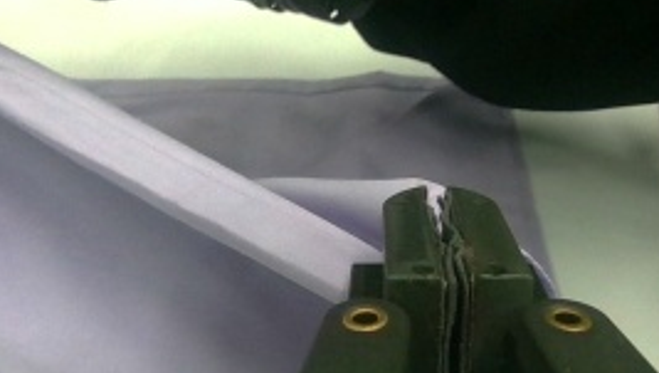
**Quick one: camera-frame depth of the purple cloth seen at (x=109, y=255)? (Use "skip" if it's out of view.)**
20.1 cm.

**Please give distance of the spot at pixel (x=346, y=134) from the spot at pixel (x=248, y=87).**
7.2 cm.

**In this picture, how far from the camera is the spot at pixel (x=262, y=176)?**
27.3 cm.

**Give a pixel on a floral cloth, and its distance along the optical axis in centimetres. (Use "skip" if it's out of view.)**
skip

